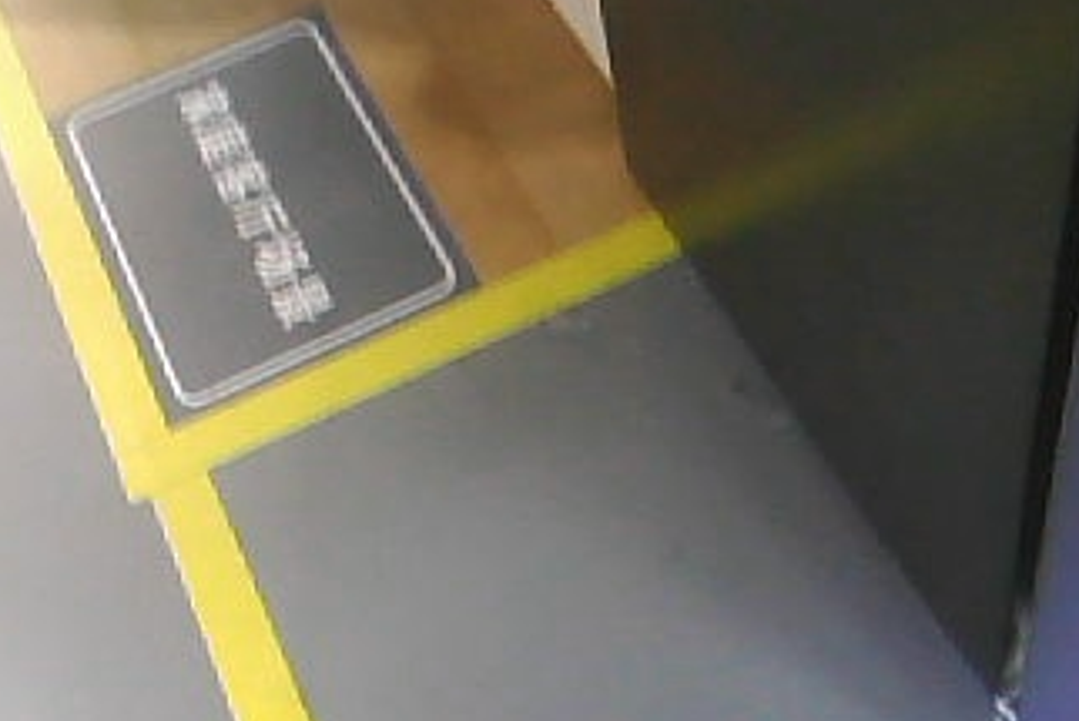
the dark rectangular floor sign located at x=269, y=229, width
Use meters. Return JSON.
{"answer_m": 0.29}
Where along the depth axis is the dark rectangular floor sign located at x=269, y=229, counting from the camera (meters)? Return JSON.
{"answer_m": 1.53}
